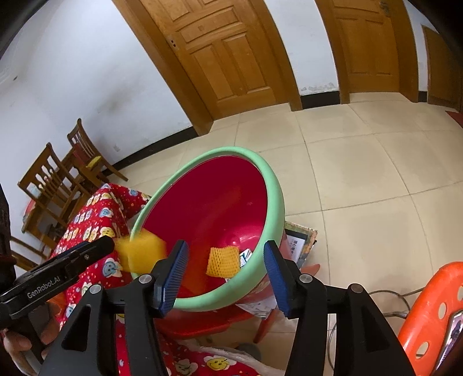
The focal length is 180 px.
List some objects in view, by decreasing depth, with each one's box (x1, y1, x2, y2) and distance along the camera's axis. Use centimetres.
- wooden chair: [67, 118, 128, 181]; 130.4 cm
- red plastic stool: [156, 305, 278, 343]; 21.4 cm

